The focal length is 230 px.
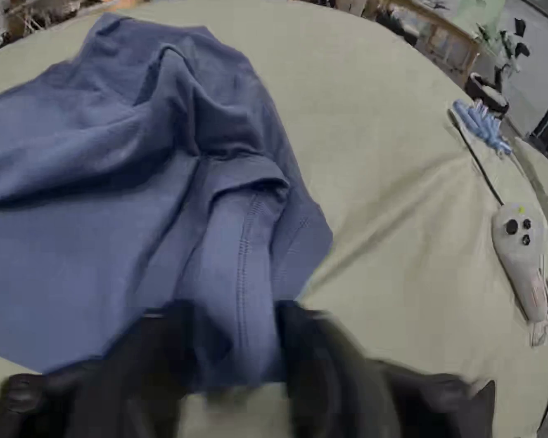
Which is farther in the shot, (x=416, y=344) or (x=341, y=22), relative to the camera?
(x=341, y=22)

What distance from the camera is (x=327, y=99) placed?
211mm

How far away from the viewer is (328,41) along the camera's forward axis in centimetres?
33.5

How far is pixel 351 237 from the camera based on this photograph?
0.135 meters

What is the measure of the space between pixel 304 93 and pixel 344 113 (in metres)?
0.044

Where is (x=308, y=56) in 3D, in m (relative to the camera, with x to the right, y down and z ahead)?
(0.056, -0.219, 0.270)

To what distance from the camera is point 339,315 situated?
0.366 ft

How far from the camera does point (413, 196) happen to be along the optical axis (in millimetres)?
164

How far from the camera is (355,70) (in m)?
0.275

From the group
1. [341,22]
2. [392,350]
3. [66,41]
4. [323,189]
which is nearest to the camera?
[392,350]

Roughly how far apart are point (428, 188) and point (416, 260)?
7.3cm

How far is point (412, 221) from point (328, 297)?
8.8cm

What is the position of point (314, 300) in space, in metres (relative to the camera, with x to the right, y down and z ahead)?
(0.020, 0.039, 0.109)

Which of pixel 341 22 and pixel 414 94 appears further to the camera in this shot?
pixel 341 22

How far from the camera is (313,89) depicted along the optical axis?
0.217m

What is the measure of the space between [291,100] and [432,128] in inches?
7.24

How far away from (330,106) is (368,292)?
169 millimetres

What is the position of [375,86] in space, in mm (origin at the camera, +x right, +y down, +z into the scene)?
(138, -166, 257)

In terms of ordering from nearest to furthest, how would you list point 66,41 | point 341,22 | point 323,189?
point 323,189 → point 66,41 → point 341,22

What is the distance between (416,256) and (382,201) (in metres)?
0.045

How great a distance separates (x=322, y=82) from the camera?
23.0cm

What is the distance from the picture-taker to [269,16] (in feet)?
1.257

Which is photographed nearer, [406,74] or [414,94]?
[414,94]
